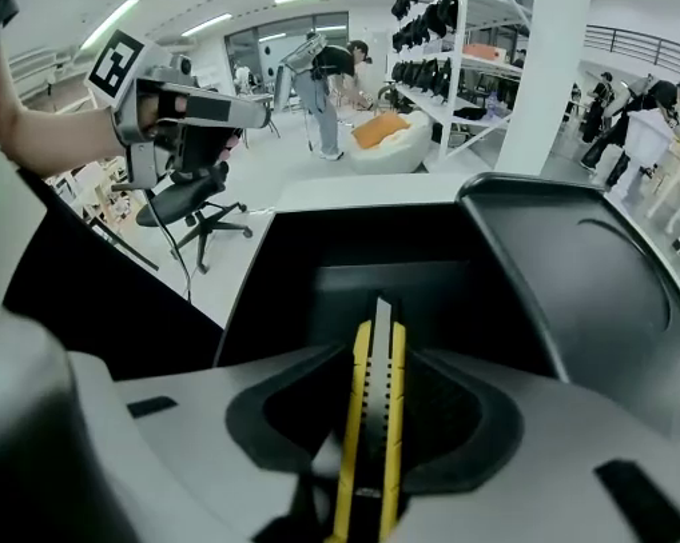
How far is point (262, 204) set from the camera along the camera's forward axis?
1721 millimetres

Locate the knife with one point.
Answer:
(370, 439)

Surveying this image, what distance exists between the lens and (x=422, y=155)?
1.51 meters

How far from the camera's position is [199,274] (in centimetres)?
131.9

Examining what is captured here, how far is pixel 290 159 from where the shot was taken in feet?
7.31

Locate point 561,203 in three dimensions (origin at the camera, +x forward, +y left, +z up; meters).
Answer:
(0.076, -0.139, 0.040)

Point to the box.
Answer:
(334, 254)

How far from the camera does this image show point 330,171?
196.5 cm

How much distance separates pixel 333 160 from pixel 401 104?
159.5 cm

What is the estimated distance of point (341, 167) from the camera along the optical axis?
6.498ft

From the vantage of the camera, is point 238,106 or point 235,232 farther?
point 235,232

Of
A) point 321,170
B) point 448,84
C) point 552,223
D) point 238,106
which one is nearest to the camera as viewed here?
point 552,223

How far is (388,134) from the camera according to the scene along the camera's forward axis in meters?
1.69

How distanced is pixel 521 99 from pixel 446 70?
20.46 inches

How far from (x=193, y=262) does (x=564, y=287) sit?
178.8 centimetres

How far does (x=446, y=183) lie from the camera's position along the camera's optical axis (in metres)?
0.22

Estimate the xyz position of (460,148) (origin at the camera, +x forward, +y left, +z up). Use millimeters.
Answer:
(1098, -828, 866)

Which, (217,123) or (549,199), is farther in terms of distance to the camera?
(217,123)
